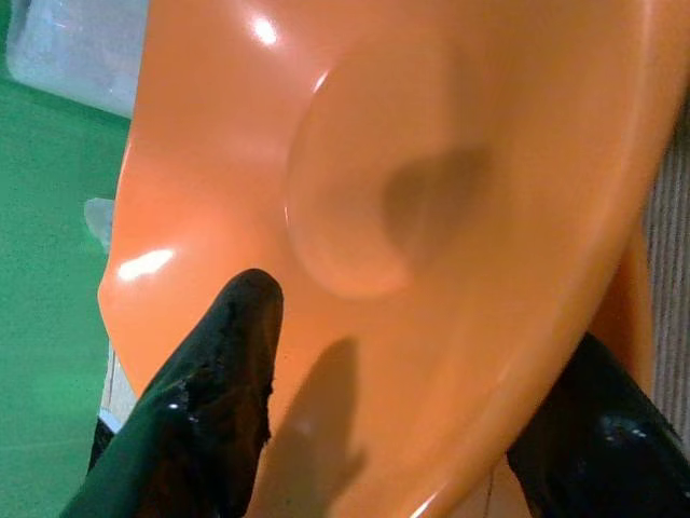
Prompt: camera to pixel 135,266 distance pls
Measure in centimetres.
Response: around 18.7 centimetres

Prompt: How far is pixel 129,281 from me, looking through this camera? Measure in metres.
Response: around 0.187 metres

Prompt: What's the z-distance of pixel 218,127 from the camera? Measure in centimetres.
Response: around 17.9 centimetres

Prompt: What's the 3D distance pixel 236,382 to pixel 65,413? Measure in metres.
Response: around 0.363 metres

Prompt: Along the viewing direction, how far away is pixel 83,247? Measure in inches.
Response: around 13.0 inches

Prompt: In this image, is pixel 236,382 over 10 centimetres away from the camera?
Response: no

